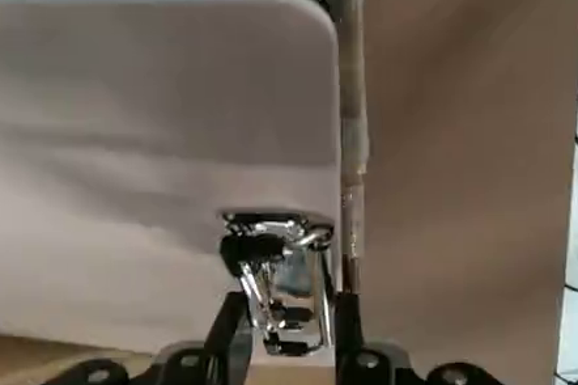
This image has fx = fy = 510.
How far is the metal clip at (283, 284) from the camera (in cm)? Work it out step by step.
Actual size ≈ 2.6 cm
Edge pixels: (241, 284), (332, 284)
Size in pixels = 332 - 241 = 91 px
Depth = focal length × actual size / size in pixels = 510 × 2.6 / 91 = 14.6 cm
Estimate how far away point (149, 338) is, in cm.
16.8
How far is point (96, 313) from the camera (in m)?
0.164
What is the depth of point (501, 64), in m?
0.494
